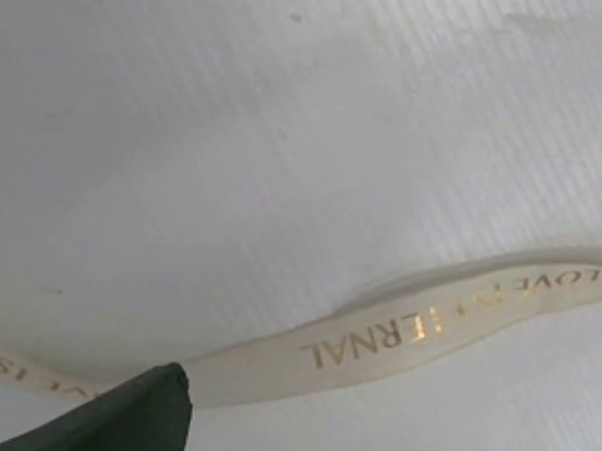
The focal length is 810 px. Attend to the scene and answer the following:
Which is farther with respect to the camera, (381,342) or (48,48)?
(381,342)

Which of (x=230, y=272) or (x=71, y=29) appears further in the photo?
(x=230, y=272)

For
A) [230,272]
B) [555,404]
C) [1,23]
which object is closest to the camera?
[1,23]

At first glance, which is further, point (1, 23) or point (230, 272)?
point (230, 272)

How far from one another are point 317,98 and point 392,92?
24mm

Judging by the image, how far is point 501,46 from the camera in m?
0.26

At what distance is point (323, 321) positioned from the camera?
0.28 m

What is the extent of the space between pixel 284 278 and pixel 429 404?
2.91 inches

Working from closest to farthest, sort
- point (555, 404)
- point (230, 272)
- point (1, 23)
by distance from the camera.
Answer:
point (1, 23), point (230, 272), point (555, 404)

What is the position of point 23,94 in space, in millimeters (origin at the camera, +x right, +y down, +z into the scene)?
(-81, -38, 259)

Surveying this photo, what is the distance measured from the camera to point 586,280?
28.7 cm

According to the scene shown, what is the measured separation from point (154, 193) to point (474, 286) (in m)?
0.11

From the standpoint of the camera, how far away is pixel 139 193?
0.27 m

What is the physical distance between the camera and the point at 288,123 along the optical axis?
0.27 meters

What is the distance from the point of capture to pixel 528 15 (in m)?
0.26

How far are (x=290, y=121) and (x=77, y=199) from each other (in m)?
0.07

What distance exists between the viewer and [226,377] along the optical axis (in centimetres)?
28.7

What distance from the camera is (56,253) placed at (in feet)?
0.90

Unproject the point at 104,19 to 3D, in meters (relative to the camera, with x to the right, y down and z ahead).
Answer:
(-0.056, -0.060, 0.255)

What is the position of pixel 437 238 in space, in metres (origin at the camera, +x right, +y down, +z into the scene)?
(0.048, 0.005, 0.280)

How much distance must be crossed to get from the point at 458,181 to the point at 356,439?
104mm

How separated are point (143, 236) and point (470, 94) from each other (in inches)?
4.56

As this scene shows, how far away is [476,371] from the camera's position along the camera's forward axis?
0.967 ft
